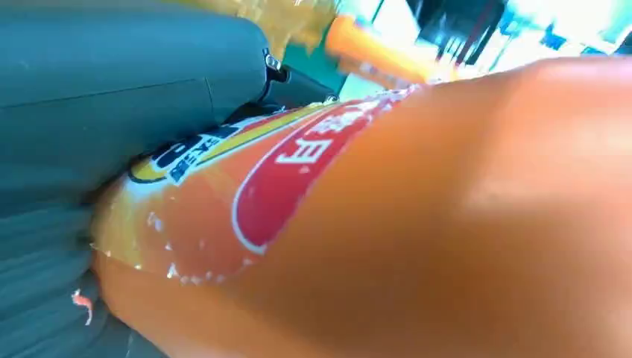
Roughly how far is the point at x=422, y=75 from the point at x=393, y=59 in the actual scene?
~5.7 centimetres
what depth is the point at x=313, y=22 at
~52.4 centimetres
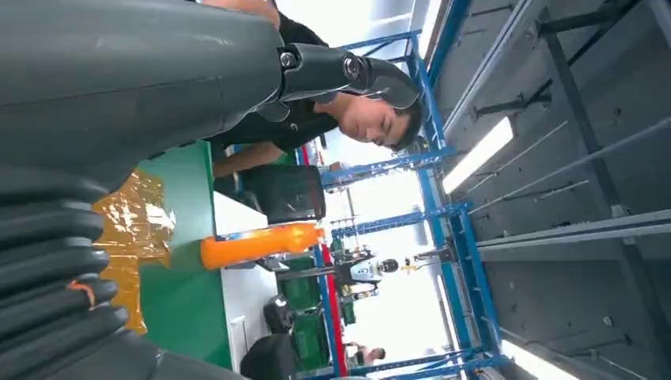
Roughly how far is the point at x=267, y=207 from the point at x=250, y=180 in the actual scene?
~16.3 centimetres
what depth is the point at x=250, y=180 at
~176.7 centimetres
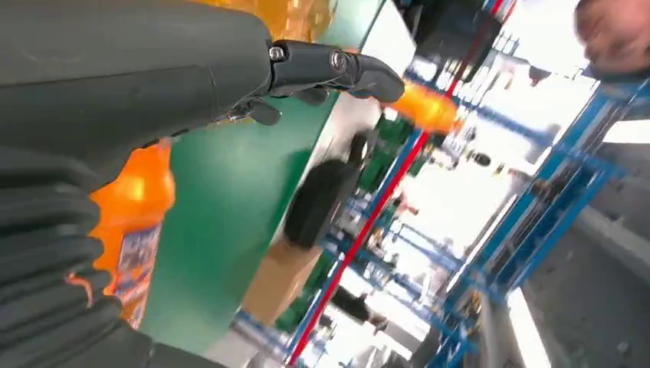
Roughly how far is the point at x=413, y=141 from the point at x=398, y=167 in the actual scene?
~20.7 centimetres
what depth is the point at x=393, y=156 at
~231.0 centimetres
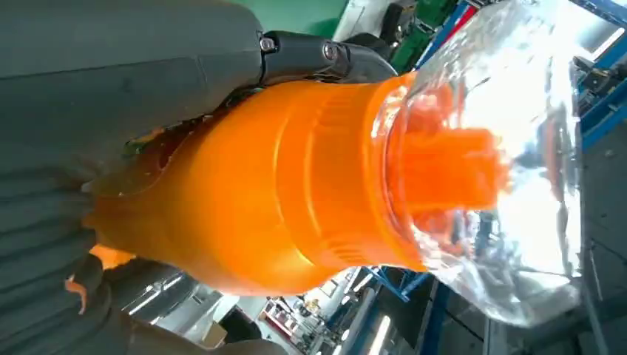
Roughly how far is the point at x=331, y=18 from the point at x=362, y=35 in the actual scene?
~17.5 centimetres
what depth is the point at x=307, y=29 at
~62.4 centimetres
